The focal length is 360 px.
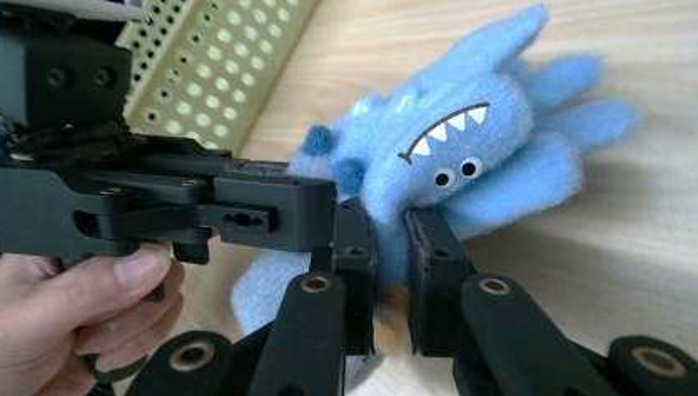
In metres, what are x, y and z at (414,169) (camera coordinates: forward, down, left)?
(0.085, -0.007, -0.015)

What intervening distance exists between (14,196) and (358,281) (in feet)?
0.388

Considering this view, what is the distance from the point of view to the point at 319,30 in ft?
0.927

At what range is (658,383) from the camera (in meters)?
0.046

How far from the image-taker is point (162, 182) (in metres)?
0.116

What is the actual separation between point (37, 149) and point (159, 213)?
0.055 m

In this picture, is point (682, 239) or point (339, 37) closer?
point (682, 239)

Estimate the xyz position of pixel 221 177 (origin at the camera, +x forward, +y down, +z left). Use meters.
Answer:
(0.117, -0.007, 0.042)

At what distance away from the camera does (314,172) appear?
0.409 feet

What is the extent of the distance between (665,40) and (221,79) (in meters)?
0.247

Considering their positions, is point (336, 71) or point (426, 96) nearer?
point (426, 96)

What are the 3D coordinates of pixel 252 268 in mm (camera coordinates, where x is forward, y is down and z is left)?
(127, 25, 34)

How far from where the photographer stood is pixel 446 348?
0.240ft

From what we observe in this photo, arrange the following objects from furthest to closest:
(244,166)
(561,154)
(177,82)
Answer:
(177,82)
(244,166)
(561,154)

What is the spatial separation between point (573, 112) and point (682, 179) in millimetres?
41

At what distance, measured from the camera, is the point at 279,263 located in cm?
12.1

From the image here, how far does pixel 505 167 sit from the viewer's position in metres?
0.086

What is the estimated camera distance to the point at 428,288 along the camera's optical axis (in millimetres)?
69

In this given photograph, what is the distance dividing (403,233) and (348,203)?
0.019m

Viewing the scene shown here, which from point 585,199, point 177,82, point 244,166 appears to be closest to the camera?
point 585,199

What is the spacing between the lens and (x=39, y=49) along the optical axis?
122 millimetres

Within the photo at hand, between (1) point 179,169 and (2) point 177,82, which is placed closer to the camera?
(1) point 179,169
